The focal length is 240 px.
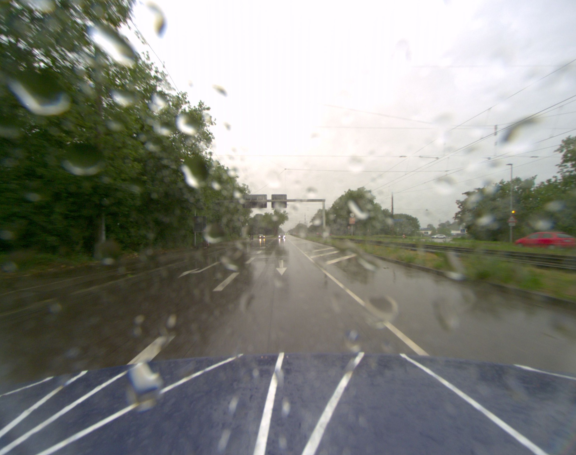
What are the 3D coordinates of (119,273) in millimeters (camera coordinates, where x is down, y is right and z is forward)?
(1899, -6958, 9503)

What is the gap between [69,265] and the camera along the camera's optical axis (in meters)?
9.85

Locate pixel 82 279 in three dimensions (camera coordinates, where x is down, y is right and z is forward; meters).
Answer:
(1.86, -7.31, 8.14)

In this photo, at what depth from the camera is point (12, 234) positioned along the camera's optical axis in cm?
968

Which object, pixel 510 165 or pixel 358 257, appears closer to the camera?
pixel 358 257

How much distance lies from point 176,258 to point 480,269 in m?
15.0

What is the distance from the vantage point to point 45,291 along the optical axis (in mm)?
6531

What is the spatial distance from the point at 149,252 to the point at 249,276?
34.5 feet

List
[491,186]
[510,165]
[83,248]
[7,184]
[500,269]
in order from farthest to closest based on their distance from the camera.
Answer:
[491,186] > [510,165] > [83,248] > [7,184] > [500,269]

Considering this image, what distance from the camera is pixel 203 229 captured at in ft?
78.6

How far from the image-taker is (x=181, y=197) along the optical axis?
17.2m

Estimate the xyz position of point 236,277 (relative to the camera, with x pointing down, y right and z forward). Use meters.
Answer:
(1.93, -2.01, 9.06)

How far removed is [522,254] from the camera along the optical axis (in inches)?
550

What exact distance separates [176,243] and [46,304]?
17523mm

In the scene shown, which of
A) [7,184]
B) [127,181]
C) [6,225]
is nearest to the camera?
[6,225]

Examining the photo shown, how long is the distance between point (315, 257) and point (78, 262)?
488 inches

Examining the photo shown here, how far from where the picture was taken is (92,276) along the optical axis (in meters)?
8.93

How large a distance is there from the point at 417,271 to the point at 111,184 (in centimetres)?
1321

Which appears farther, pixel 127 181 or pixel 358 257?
pixel 358 257

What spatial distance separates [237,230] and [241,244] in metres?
25.2

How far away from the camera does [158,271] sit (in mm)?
10111

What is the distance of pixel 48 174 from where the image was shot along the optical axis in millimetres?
9015

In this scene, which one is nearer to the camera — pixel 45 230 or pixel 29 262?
pixel 29 262
